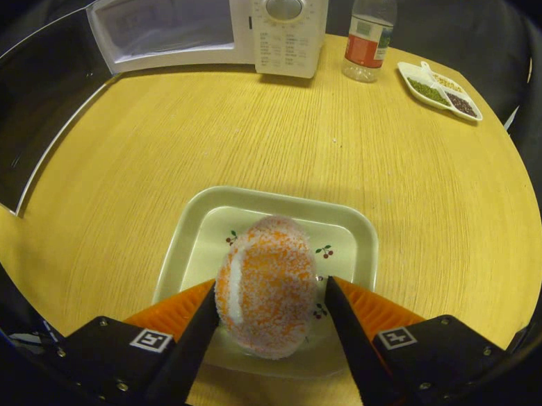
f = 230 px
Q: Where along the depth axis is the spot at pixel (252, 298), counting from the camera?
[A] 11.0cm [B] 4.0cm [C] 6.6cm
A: A
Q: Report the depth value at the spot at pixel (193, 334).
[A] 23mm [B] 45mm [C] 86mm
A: C
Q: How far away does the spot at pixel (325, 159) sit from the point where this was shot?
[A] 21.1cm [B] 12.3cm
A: A
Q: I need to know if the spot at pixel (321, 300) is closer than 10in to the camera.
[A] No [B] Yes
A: B
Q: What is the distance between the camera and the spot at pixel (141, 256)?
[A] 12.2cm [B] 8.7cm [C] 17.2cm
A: C
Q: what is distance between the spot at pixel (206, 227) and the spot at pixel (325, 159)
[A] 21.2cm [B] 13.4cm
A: B
